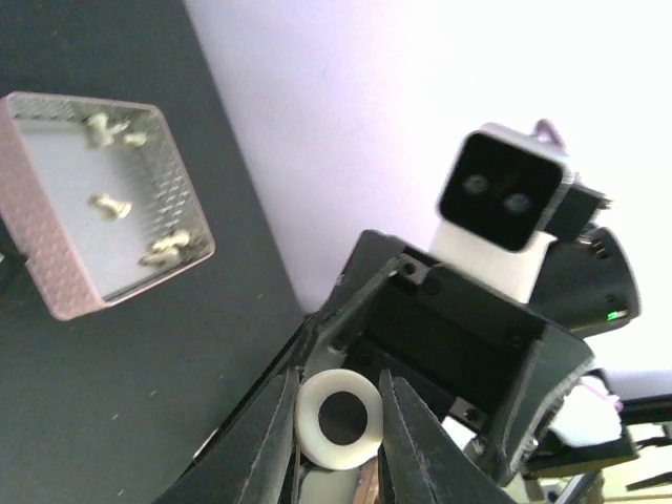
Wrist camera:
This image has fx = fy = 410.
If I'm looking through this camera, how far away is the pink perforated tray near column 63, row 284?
approx. 314 millimetres
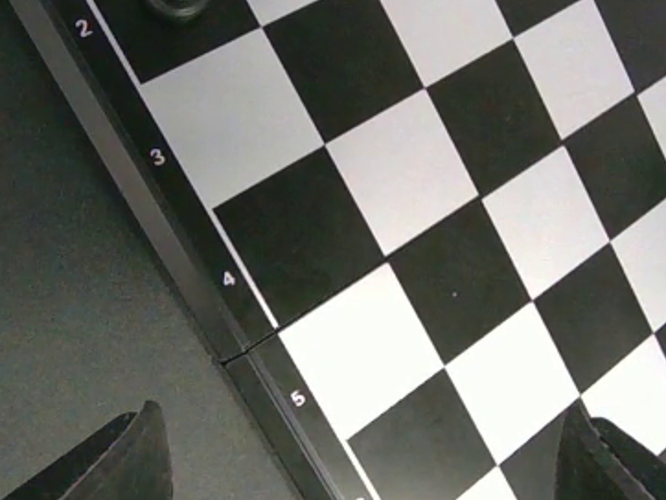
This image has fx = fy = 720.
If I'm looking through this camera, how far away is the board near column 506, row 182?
approx. 192 millimetres
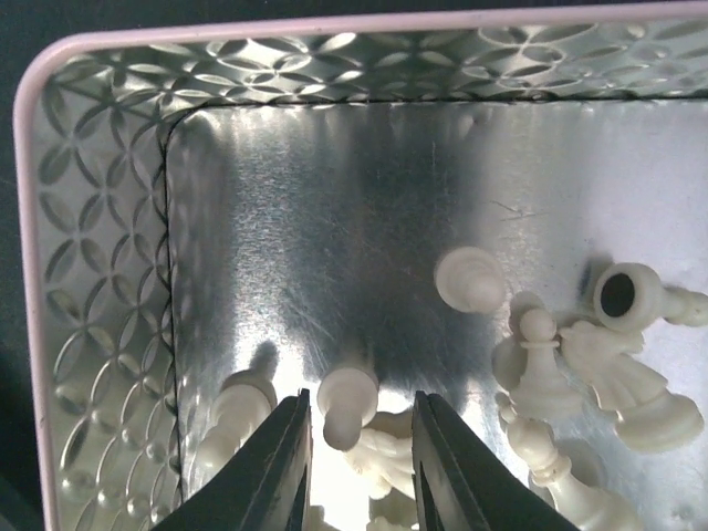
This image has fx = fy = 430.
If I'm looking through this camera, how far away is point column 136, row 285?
approx. 101 millimetres
